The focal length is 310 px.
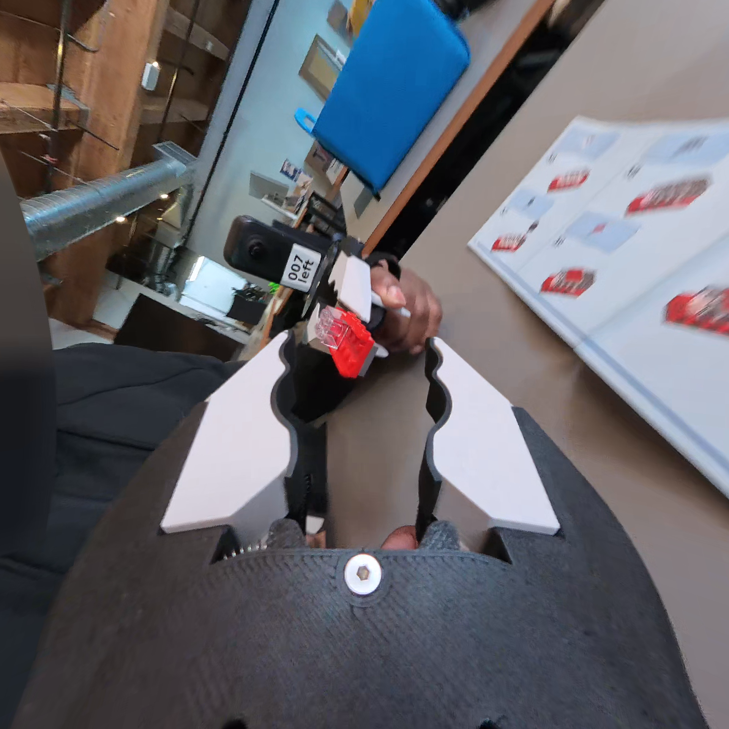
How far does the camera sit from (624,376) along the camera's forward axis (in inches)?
5.78

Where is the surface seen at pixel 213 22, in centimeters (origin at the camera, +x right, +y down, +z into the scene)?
(-227.0, -513.1, 458.9)

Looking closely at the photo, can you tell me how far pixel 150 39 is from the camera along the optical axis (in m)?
3.123

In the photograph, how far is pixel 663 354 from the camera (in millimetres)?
136

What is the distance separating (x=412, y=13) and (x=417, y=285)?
0.880m

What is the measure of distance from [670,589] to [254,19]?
7258 millimetres

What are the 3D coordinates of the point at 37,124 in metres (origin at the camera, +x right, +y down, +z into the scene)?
(-3.017, -2.209, 2.818)

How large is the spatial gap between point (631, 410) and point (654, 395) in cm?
1.7

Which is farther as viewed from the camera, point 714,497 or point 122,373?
point 122,373

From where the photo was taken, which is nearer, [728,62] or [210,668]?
[210,668]

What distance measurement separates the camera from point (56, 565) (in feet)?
0.651

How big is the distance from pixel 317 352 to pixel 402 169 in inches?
30.98

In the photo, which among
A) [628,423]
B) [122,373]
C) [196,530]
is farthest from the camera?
[122,373]

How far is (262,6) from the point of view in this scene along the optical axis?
460.8 centimetres

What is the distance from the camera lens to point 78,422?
0.858ft

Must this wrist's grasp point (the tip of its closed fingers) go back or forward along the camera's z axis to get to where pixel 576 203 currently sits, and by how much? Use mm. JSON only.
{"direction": "forward", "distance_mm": 77}

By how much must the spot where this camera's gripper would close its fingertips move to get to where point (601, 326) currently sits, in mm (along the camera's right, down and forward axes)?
(131, -6, 14)

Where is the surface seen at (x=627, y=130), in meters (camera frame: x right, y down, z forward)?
(0.191, -0.170, 0.222)

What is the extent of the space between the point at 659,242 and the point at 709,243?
0.072ft

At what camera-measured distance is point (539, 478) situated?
7.2 cm

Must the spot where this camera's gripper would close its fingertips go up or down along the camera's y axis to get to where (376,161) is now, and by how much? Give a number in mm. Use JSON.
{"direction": "up", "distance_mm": 597}

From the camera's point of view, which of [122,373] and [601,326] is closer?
[601,326]

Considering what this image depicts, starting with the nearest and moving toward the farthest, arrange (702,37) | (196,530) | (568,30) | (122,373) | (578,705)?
(578,705)
(196,530)
(702,37)
(122,373)
(568,30)

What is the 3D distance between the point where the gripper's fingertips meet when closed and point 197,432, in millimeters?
90

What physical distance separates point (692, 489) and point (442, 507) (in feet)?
0.419

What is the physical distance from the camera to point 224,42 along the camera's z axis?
485.6 cm

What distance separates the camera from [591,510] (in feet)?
0.214
